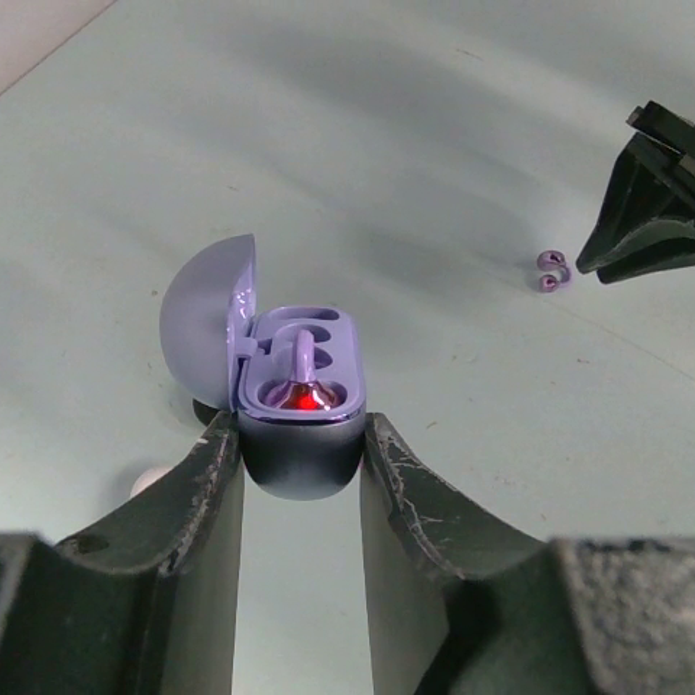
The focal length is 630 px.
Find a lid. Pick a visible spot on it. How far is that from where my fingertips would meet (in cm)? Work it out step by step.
Where the fingertips would meet: at (308, 428), depth ≈ 14.9 cm
Lid: at (206, 314), depth ≈ 12.6 cm
Ahead = object depth − fingertip depth = 12.6 − 14.9 = -2.3 cm
Right of the fingertips ≈ -2.1 cm
Down from the fingertips ≈ -2.6 cm
Distance = √(ahead² + right² + down²) = √((-2.3)² + (-2.1)² + (-2.6)²) = 4.1 cm
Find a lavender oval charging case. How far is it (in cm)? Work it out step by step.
Position in the image: (232, 351)
Edges: (194, 258), (356, 469)
Apparent size = √((356 − 194)² + (469 − 258)²) = 266 px
True size ≈ 5.8 cm
Distance from the camera = focal length × true size / apparent size = 630 × 5.8 / 266 = 13.7 cm
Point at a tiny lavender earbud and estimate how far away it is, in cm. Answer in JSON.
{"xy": [300, 394], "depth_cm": 12.5}
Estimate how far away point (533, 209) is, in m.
0.461
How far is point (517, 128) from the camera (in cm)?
49.6
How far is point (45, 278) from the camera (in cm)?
45.4
